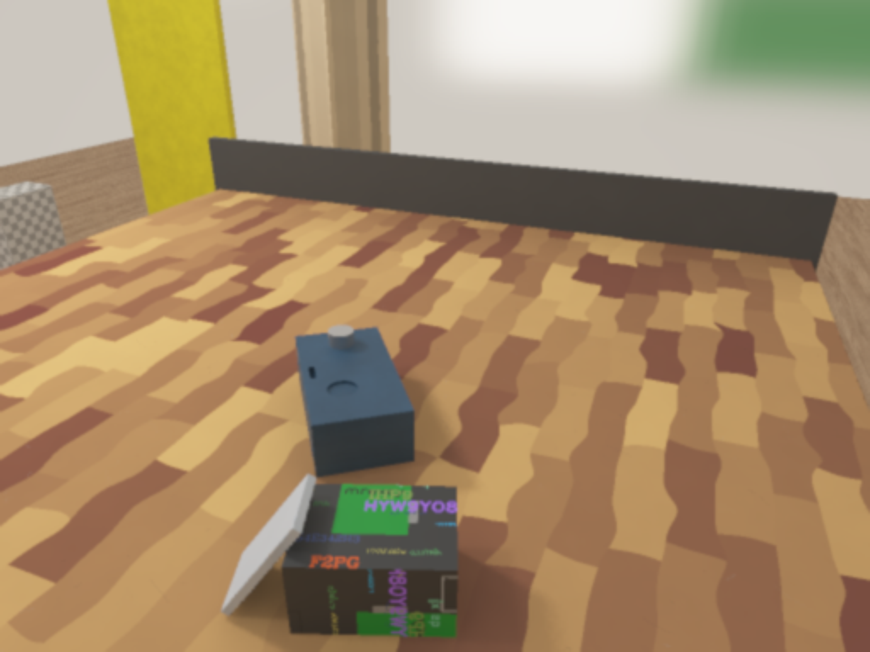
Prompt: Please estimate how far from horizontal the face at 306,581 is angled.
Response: 90 deg

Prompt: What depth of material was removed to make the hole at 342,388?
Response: 3 millimetres

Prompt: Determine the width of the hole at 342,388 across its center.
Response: 28 millimetres

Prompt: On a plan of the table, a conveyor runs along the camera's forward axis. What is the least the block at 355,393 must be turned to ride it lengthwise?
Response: 16 deg

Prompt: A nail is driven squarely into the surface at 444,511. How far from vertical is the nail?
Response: 0 deg

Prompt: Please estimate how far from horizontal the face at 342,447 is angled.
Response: 90 deg

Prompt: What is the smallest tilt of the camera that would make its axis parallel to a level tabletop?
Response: 26 deg

